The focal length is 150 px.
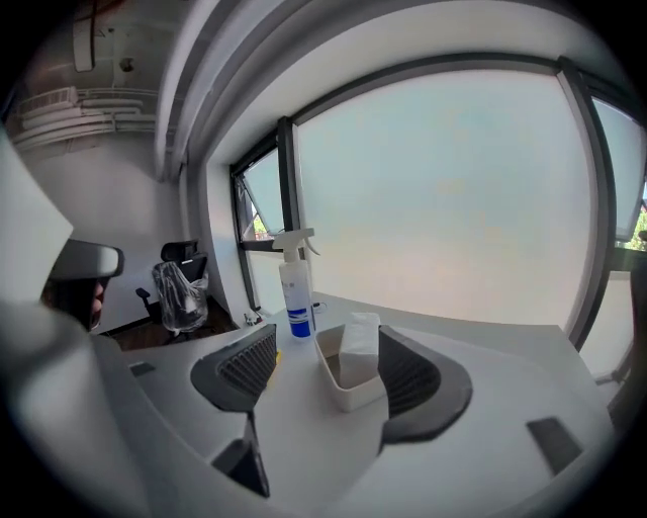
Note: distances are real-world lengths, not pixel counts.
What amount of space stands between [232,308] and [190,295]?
1.811ft

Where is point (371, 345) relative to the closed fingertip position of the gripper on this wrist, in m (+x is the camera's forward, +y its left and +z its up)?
(0.081, -0.074, -0.071)

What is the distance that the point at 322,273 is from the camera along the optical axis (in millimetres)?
1011

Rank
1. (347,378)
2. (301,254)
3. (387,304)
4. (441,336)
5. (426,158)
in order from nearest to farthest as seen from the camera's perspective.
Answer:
(347,378) → (441,336) → (426,158) → (387,304) → (301,254)

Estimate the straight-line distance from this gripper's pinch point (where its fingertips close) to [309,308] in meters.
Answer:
0.23

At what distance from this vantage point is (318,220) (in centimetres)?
93.1

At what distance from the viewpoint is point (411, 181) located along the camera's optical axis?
0.57 meters

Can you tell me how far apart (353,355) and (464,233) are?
2.127 ft

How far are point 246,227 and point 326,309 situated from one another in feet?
4.80

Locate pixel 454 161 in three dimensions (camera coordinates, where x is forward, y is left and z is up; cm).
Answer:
(43.9, -52.3, 37.6)

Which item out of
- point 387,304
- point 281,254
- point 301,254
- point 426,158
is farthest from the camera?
point 281,254

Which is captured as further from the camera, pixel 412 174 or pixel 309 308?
pixel 412 174

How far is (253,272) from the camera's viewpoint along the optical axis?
1642mm

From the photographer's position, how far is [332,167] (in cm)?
79.2

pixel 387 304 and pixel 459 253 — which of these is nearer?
pixel 459 253

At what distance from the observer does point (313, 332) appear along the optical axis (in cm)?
34.2

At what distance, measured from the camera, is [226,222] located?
1.43 metres

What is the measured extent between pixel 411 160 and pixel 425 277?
0.53 metres

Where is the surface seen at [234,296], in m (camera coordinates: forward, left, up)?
(1.542, 0.996, -0.461)

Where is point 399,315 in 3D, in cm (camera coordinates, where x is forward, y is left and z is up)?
(39.0, -21.6, -16.8)

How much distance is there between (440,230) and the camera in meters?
0.54

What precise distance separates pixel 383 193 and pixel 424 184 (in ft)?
0.60

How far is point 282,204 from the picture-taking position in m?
0.97

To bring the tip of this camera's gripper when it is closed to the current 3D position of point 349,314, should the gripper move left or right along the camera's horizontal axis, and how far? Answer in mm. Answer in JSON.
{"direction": "right", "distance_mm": 83}

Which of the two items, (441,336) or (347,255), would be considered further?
(347,255)

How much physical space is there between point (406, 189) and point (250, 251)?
60.04 inches

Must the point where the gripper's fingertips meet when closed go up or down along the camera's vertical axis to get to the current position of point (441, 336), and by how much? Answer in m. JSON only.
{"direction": "down", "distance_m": 0.121}
